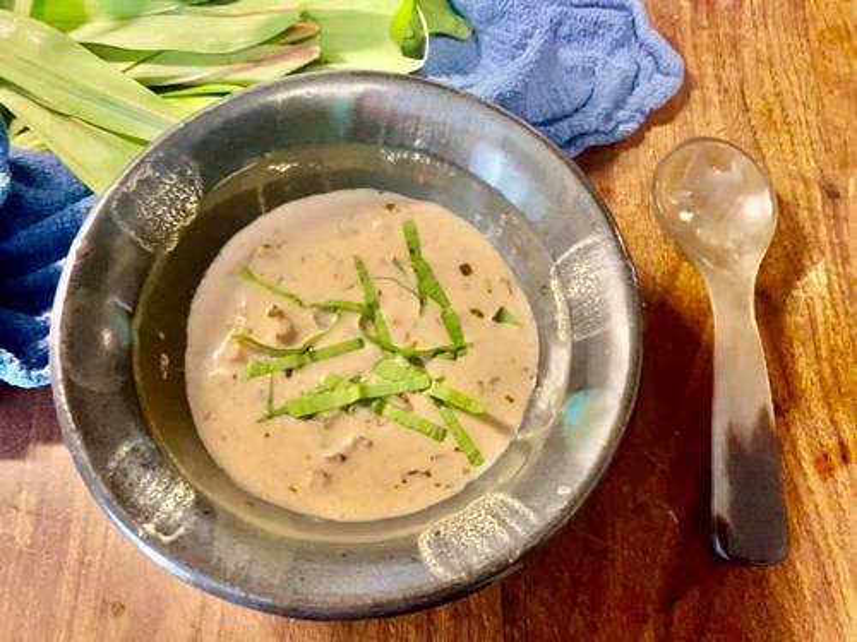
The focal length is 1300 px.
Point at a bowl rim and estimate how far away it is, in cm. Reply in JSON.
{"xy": [389, 605], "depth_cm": 38.5}
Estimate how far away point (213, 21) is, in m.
0.506
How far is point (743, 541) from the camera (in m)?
0.433
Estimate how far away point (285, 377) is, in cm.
43.8
